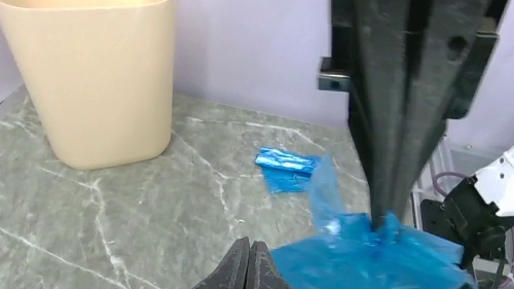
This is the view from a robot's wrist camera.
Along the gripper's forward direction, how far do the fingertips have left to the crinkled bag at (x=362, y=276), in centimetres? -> Projected onto the approach axis, the distance from the fingertips to the crinkled bag at (x=362, y=276) comes to 0.7 cm.
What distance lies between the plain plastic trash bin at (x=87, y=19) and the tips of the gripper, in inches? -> The gap between the jaw tips and the plain plastic trash bin at (x=87, y=19) is about 15.8 in.
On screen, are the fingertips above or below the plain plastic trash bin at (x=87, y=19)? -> In the camera image, the fingertips are below the plain plastic trash bin at (x=87, y=19).
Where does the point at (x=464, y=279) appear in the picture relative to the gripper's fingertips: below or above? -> In the picture, the point at (x=464, y=279) is below the gripper's fingertips.
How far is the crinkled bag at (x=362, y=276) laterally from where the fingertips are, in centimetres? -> Relative to the jaws, the side-to-side position of the crinkled bag at (x=362, y=276) is 4.7 cm right.
